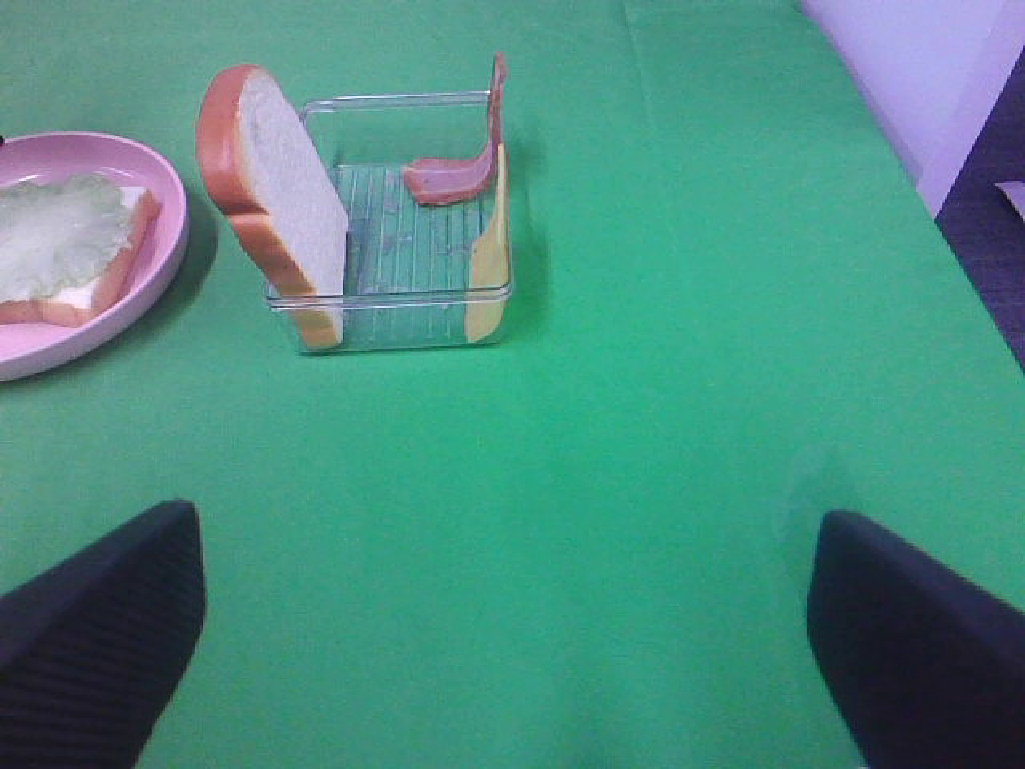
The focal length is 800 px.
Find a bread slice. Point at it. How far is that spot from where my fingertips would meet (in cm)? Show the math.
Where the fingertips would meet: pixel (514, 565), depth ≈ 12.0 cm
Bread slice: pixel (265, 177), depth ≈ 39.1 cm
Ahead = object depth − fingertip depth = 39.1 − 12.0 = 27.1 cm
Right of the fingertips ≈ -12.1 cm
Down from the fingertips ≈ -11.9 cm
Total distance = √(ahead² + right² + down²) = √(27.1² + (-12.1)² + (-11.9)²) = 32.0 cm
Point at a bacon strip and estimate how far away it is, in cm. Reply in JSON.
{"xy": [436, 180], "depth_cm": 54.0}
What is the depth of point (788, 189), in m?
0.54
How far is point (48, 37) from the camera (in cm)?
68.7
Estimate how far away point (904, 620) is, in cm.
9.8
